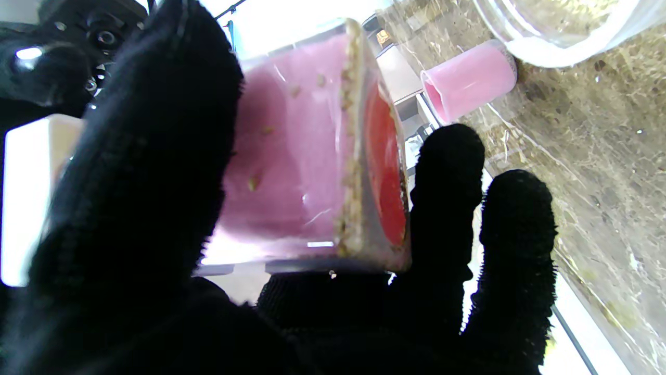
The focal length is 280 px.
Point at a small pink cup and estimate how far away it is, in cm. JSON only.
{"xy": [468, 80], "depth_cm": 28.8}
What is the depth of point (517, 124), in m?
0.325
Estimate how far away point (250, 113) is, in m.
0.079
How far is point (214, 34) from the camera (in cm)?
6.2
